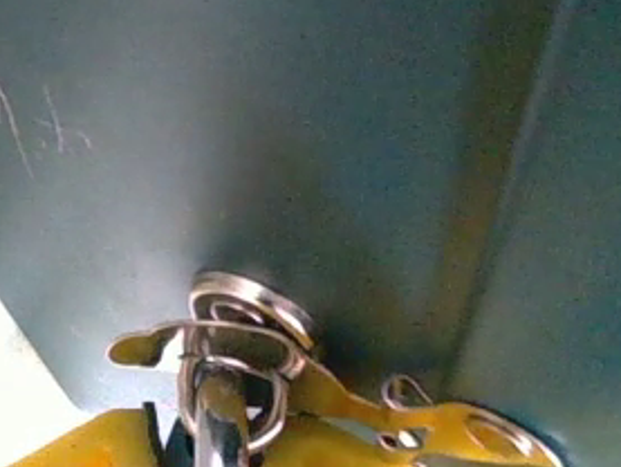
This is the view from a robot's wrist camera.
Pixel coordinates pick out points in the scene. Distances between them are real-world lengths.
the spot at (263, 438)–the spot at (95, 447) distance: 1.6 centimetres
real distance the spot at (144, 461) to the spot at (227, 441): 1.4 centimetres
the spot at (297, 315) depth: 8.4 centimetres
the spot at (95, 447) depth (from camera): 8.4 centimetres
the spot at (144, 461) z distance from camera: 8.2 centimetres
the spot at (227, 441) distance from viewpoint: 7.1 centimetres
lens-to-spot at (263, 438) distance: 8.2 centimetres
